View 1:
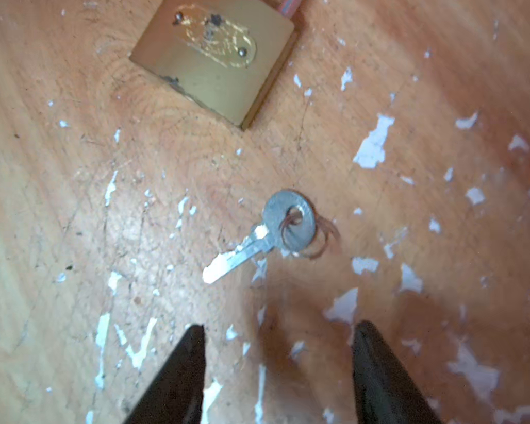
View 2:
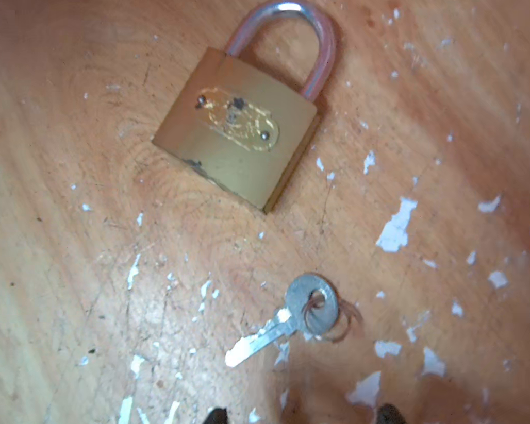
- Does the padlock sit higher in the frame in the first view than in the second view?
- Yes.
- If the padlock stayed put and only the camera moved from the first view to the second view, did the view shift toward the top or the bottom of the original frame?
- The top.
